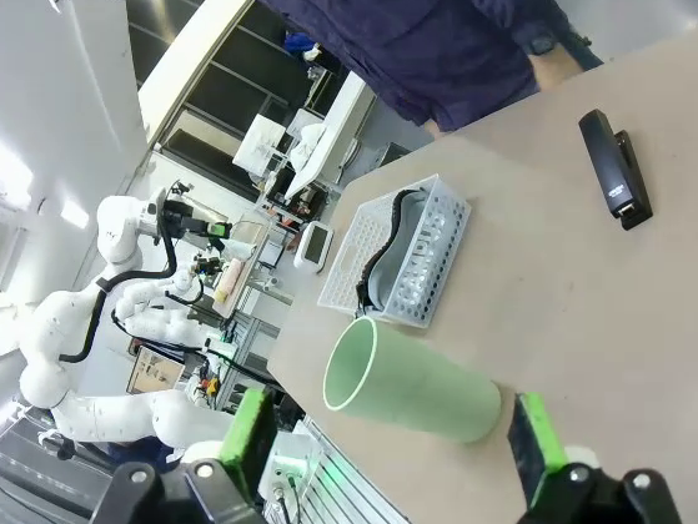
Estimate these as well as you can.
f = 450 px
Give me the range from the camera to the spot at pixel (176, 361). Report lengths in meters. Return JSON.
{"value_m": 3.085}

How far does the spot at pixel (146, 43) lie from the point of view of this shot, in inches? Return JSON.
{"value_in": 204.0}

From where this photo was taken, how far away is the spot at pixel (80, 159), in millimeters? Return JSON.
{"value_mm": 3478}

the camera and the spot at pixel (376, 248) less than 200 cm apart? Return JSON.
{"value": true}

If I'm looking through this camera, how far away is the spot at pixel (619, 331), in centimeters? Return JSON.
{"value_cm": 32.4}

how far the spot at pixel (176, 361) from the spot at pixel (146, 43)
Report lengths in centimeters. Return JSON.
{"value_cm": 447.8}

